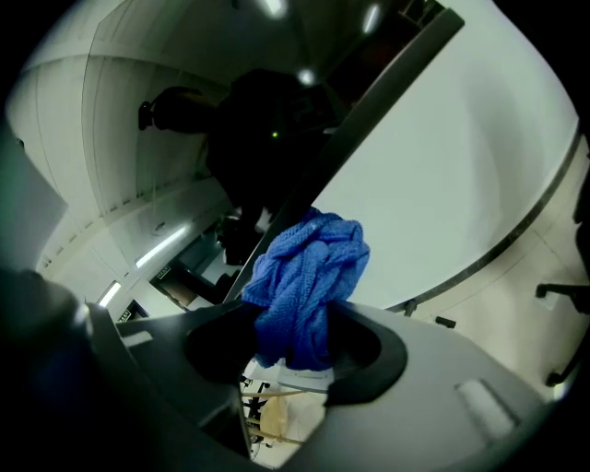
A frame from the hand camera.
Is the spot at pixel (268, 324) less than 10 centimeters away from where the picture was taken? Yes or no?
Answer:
yes
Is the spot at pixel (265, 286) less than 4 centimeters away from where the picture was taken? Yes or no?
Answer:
no
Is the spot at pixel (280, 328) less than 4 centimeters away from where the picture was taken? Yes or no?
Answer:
no
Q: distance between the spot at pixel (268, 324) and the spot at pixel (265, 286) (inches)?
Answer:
1 inch
